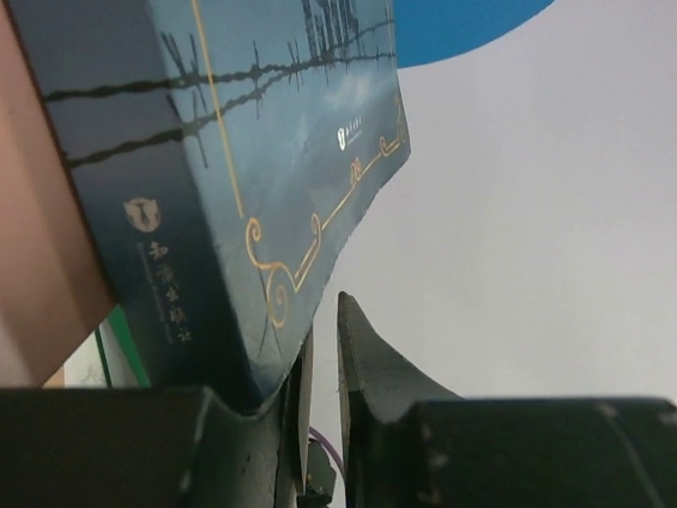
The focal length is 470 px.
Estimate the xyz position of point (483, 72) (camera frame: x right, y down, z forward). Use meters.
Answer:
(0.230, -0.289, 0.742)

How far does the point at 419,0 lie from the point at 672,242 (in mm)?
764

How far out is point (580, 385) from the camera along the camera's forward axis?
836 mm

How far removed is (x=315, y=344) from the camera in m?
0.91

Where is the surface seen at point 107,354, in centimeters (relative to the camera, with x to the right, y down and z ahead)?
(-31.5, 13.6, 63.2)

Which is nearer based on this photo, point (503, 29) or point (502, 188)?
point (503, 29)

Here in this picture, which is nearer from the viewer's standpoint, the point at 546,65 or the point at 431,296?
the point at 546,65

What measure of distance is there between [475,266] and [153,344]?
80.0 centimetres

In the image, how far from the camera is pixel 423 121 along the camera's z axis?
0.78m

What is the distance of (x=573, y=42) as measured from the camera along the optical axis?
0.71 m

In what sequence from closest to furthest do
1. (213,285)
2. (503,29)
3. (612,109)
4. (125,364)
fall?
(213,285) → (503,29) → (125,364) → (612,109)

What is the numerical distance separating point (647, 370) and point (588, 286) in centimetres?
18.1

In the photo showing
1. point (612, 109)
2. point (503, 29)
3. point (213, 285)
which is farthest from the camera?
point (612, 109)

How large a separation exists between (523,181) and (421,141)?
0.586 ft

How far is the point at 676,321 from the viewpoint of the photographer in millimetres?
779

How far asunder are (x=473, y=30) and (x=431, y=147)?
0.62 m

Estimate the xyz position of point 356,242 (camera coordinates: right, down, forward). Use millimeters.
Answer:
(32, -21, 849)

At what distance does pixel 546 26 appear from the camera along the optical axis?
27.93 inches

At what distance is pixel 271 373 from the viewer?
0.242ft

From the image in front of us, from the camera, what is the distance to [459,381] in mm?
878

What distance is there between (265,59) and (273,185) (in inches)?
0.77

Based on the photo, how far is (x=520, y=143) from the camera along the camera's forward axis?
0.76 metres

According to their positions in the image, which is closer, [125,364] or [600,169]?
[125,364]
